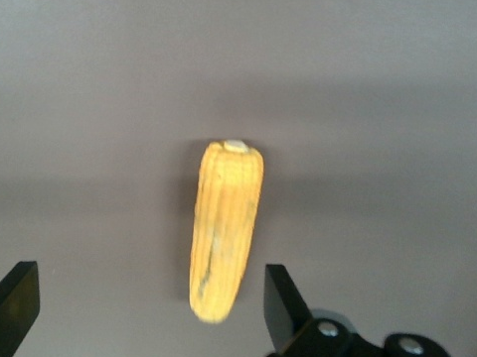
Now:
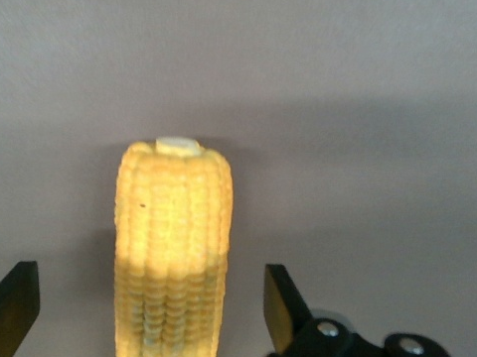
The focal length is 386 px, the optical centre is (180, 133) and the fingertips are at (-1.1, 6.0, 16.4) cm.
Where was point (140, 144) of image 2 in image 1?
[216, 143]
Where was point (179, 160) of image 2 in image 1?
[238, 155]
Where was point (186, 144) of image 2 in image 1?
[240, 144]
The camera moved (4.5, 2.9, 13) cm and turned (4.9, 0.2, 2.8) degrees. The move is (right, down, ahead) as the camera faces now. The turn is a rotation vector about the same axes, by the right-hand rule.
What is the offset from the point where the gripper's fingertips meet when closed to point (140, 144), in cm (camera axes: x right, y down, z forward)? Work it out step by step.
Same point in image 1: (216, 143)
Lens distortion: small
Corrected for the turn = (216, 143) rotated by (-4.9, -0.2, -2.8) degrees = (216, 174)
Shift in x = 216 - 140 = 76 px
Pixels from centre = 216 - 180 = 36 px
Depth = (focal length * move right - pixels from centre * move ahead) / shift = (386 * 4.5 - 36 * 13) / 76 = (1737 - 468) / 76 = 1269 / 76 = 16.7 cm
Right of the camera = (x - centre x) * depth / focal length = (140 - 180) * 16.7 / 386 = -1.7 cm
Down from the camera = (y - centre y) * depth / focal length = (144 - 133) * 16.7 / 386 = 0.5 cm
Offset = (right, down, depth) - fingertips = (-1.7, 0.5, 16.7) - (-1.1, 6.0, 16.4) = (-0.6, -5.5, 0.3) cm
Would closing now pinch that exact spot? no
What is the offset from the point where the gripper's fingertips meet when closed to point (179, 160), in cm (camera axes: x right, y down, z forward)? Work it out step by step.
Same point in image 1: (238, 155)
Lens distortion: small
Corrected for the turn = (238, 155) rotated by (-4.9, -0.2, -2.8) degrees = (239, 185)
Shift in x = 239 - 179 = 60 px
Pixels from centre = 239 - 180 = 59 px
Depth = (focal length * move right - pixels from centre * move ahead) / shift = (386 * 4.5 - 59 * 13) / 60 = (1737 - 767) / 60 = 970 / 60 = 16.2 cm
Right of the camera = (x - centre x) * depth / focal length = (179 - 180) * 16.2 / 386 = 0.0 cm
Down from the camera = (y - centre y) * depth / focal length = (160 - 133) * 16.2 / 386 = 1.1 cm
Offset = (right, down, depth) - fingertips = (0.0, 1.1, 16.2) - (-1.1, 6.0, 16.4) = (1.1, -4.9, -0.2) cm
Would closing now pinch that exact spot? no
